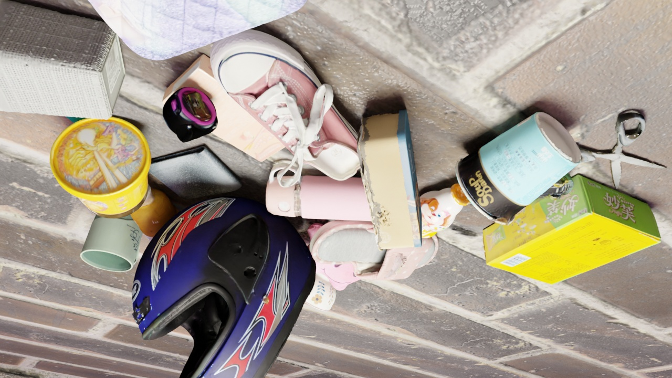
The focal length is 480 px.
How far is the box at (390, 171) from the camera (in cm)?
61.5
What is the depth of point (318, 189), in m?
0.69
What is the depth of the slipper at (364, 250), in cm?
80.0
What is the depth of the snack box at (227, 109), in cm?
60.9
